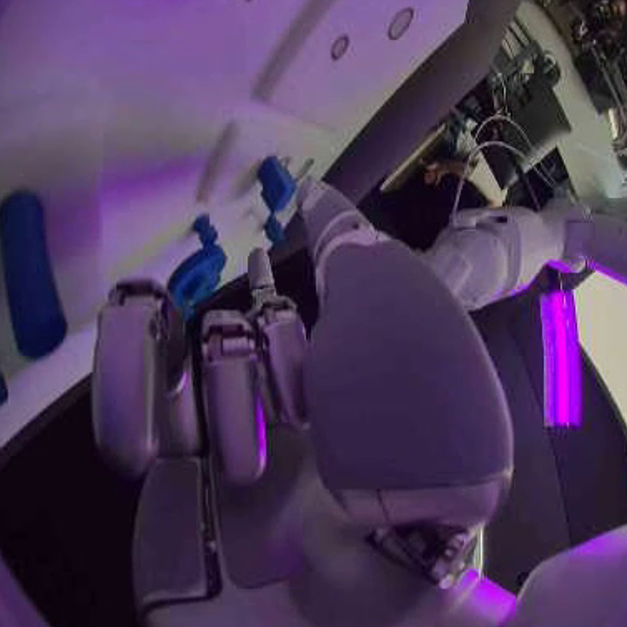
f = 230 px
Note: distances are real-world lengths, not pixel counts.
> What is the direct line distance between the spot at pixel 504,311 and the spot at pixel 278,197? Tell me briefly.
Approximately 113.5 inches.
> Find the distance between the spot at pixel 148,266 and the camera. Tell me briefly.
Roughly 5.2 inches from the viewpoint.
> What is the direct line distance between the spot at pixel 245,233 and the spot at pixel 148,266? Tell me briefly.
The distance is about 4.4 inches.
